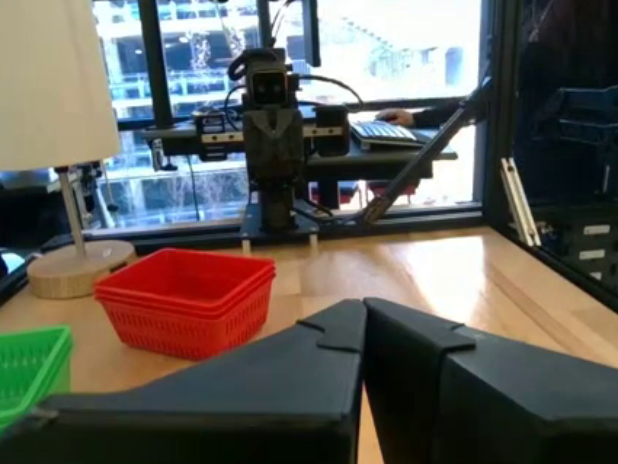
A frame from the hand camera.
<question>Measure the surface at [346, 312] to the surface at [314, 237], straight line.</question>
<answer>0.653 meters</answer>
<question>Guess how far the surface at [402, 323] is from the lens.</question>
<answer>0.083 meters</answer>
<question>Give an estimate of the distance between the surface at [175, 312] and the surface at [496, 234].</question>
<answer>0.521 meters</answer>
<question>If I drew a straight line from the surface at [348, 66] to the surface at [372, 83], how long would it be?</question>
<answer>0.184 meters</answer>
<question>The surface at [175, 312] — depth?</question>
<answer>0.448 meters</answer>
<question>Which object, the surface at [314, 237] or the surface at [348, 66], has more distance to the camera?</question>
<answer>The surface at [348, 66]</answer>
